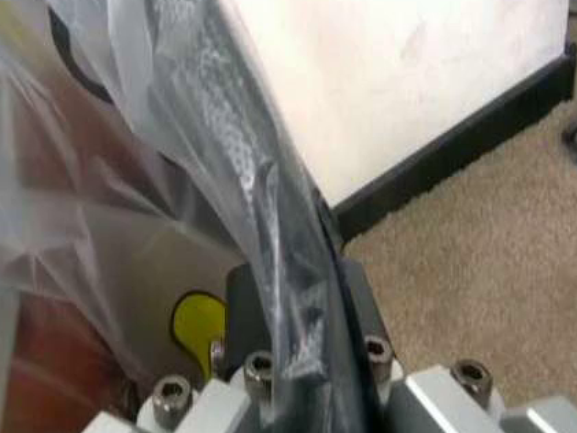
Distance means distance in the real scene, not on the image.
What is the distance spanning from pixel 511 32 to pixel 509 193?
0.131m

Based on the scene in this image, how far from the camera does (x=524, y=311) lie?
462 millimetres

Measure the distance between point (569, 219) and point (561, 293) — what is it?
6.8 centimetres

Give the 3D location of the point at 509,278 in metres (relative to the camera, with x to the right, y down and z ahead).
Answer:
(0.226, 0.049, 0.483)

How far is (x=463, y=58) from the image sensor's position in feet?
1.617

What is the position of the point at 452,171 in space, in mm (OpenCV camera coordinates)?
(196, -39, 564)

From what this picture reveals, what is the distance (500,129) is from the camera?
0.555 metres

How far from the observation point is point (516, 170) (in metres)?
0.543

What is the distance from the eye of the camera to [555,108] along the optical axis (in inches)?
22.25

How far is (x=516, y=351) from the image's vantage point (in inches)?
17.54

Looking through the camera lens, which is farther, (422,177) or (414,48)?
(422,177)

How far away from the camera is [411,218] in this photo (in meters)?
0.557

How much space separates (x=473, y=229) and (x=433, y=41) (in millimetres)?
164

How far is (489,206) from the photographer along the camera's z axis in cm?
53.1

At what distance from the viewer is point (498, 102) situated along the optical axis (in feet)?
1.763

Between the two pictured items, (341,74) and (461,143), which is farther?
(461,143)

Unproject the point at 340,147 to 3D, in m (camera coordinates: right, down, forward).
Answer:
(0.055, -0.056, 0.498)

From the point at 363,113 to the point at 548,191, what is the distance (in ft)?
0.704

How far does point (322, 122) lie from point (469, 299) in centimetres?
20.7
